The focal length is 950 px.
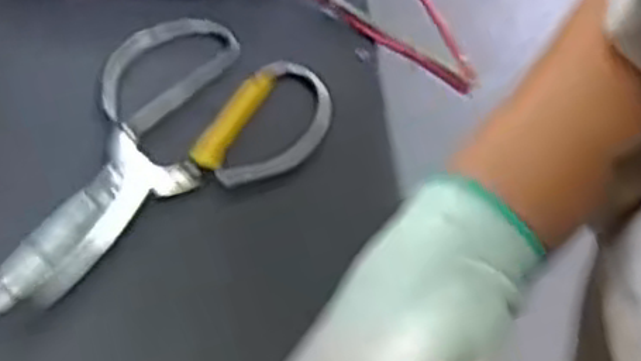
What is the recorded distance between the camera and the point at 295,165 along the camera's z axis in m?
0.476

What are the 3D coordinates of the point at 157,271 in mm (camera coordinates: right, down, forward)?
(-75, 42, 432)

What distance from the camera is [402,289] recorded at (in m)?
0.336

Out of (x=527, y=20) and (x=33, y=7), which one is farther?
(x=527, y=20)

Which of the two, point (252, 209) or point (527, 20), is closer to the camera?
point (252, 209)

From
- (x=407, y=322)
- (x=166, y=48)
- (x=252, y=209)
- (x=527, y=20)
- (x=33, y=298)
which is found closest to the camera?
(x=407, y=322)

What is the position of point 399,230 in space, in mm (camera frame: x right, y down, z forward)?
(29, 19, 354)

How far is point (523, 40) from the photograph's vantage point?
5.520ft

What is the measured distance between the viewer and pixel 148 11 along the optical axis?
537 millimetres

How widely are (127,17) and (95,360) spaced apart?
0.703 feet

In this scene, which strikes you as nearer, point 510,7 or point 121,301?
point 121,301

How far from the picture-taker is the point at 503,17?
5.606ft

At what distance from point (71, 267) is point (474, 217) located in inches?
7.22

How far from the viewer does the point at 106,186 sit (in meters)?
0.452

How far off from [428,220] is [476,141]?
5.6 centimetres

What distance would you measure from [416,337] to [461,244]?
4.0 centimetres

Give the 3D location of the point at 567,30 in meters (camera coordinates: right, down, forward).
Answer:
(0.106, -0.065, 0.414)

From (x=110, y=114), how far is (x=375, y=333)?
0.739ft

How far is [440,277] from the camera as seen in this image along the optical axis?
337 millimetres

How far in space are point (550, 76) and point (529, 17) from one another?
136.6cm

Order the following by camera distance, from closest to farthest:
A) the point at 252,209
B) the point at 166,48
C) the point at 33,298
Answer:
the point at 33,298 → the point at 252,209 → the point at 166,48

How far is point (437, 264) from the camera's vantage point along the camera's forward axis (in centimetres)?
33.9

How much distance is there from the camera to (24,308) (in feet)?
1.357
